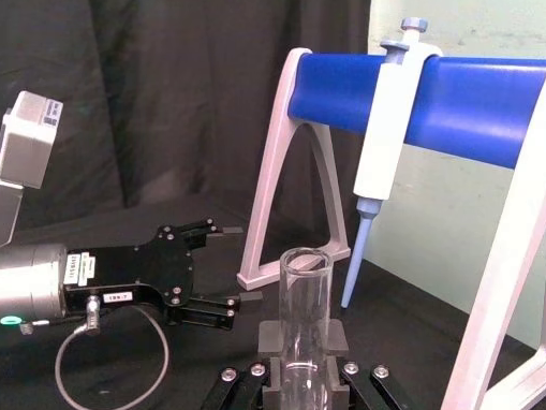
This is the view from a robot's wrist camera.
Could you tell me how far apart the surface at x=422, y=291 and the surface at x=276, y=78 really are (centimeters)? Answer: 47.8
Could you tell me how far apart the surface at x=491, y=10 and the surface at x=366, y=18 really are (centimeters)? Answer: 22.8
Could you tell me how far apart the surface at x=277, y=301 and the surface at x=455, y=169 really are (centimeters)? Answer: 45.7
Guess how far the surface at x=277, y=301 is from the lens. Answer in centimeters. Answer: 50.3
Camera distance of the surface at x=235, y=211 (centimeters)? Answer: 75.1
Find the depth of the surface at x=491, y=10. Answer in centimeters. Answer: 64.2
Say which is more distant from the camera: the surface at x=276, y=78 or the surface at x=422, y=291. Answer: surface at x=276, y=78
